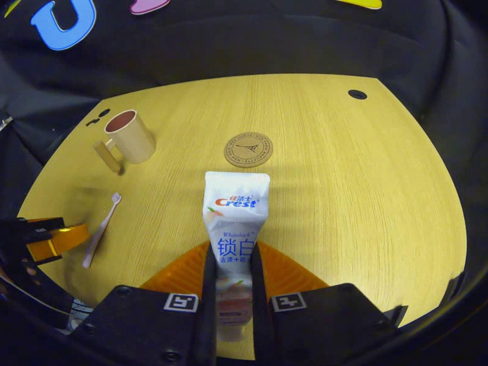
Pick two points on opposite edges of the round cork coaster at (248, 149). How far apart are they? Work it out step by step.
Physical span ≈ 9.0 cm
Edges: (224, 150), (272, 150)
Span in pixels = 272 - 224 = 48 px
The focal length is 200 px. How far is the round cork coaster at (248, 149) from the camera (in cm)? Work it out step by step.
Distance from the camera = focal length · physical span / span in pixels = 200 · 9.0 / 48 = 37.5 cm
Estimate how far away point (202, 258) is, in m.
0.11
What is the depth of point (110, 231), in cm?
28.6
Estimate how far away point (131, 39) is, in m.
0.43
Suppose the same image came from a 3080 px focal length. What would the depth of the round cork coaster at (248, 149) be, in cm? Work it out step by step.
Distance from the camera = focal length · physical span / span in pixels = 3080 · 9.0 / 48 = 577.5 cm
